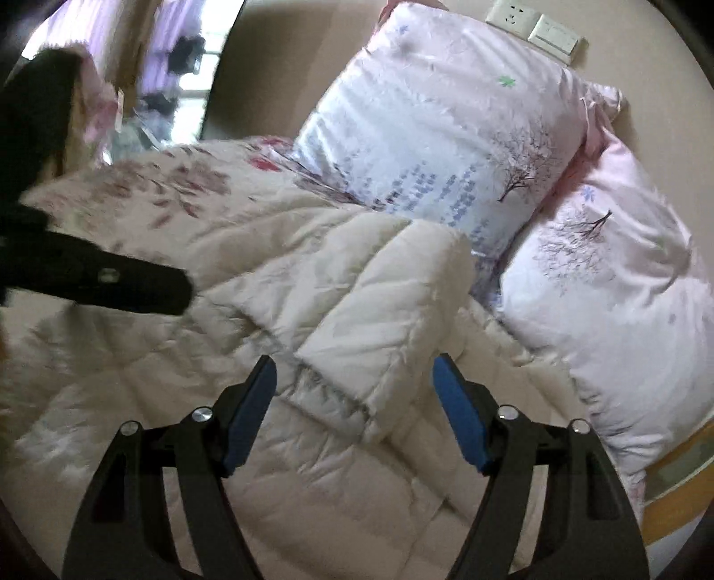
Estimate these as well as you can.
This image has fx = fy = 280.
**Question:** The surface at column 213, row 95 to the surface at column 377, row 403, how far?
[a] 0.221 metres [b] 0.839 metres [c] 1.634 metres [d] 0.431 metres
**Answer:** b

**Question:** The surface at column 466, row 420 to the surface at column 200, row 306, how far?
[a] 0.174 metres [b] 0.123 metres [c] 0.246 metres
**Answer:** a

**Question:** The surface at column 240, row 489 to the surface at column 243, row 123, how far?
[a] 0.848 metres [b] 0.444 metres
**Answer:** a

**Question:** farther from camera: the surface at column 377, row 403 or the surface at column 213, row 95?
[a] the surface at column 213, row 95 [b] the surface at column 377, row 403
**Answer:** a

